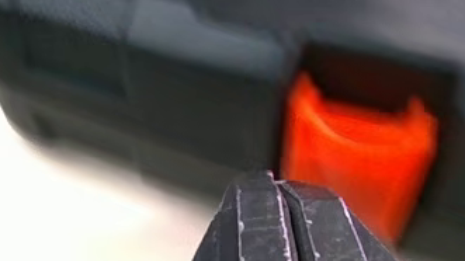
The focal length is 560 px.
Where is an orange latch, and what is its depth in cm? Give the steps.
Pixel: (367, 155)
Endpoints: (285, 124), (425, 178)
Size in the image = sqrt((425 - 285)^2 + (178 - 124)^2) = 150 px
Real size: about 3.3 cm
Depth = focal length * real size / size in the image = 560 * 3.3 / 150 = 12.3 cm
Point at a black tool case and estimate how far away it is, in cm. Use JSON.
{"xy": [149, 38], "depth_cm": 12.7}
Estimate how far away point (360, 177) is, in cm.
12.1
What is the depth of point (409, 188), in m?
0.122
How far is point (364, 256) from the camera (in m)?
0.070
